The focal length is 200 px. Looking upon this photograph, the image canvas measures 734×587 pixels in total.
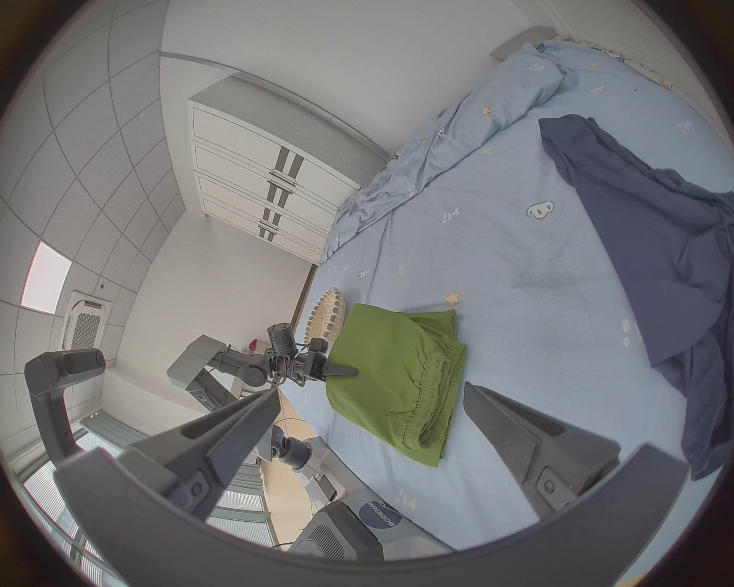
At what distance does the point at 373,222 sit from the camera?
904 mm

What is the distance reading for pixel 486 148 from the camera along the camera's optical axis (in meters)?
0.430

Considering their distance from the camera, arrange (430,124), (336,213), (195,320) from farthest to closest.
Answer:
(195,320), (336,213), (430,124)

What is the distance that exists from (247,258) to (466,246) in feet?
12.530

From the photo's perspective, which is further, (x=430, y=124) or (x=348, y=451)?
(x=430, y=124)

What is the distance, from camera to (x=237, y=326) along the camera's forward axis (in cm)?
305.4

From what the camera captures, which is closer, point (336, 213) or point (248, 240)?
point (336, 213)

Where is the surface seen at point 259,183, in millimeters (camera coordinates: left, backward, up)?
(939, -1489, 979)

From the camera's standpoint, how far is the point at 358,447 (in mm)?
404

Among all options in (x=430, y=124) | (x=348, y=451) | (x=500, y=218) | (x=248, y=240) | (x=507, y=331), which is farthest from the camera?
(x=248, y=240)

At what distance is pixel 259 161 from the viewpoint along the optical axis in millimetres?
1265

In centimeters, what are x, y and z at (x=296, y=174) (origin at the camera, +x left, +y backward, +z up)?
(54.3, -135.6, 93.0)

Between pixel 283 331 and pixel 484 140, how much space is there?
2.465ft

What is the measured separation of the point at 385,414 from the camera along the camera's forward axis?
1.024 feet

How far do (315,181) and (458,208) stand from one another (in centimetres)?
130.8

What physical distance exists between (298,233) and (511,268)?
7.206 ft

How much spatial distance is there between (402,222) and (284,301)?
132.07 inches

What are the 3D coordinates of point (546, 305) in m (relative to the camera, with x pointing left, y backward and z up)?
(-0.255, -0.219, -0.017)

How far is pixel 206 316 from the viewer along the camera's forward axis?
2.814 m

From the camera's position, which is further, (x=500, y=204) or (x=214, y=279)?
(x=214, y=279)

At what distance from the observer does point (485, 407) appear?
68 mm

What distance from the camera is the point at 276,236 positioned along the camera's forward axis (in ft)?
7.472

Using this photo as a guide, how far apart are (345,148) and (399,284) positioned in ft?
4.668
